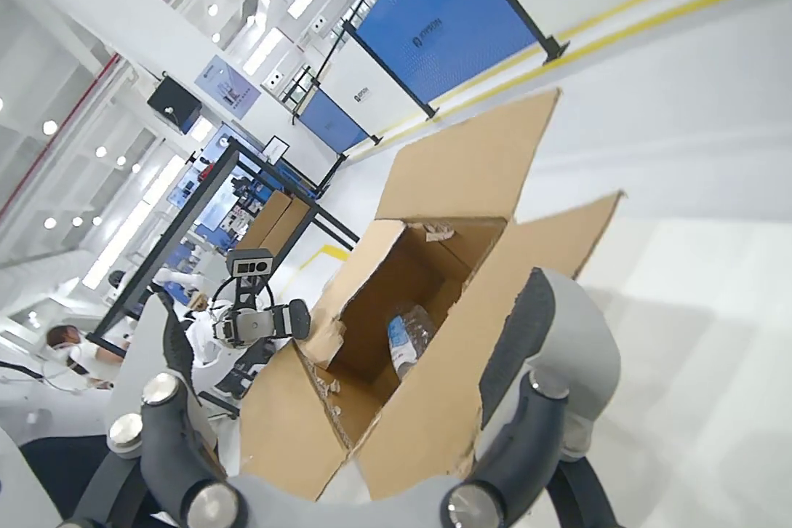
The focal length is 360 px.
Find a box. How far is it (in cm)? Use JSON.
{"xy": [329, 399], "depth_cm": 36.9}
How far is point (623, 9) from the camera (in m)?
1.723
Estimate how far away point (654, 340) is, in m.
0.299
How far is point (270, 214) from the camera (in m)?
1.138
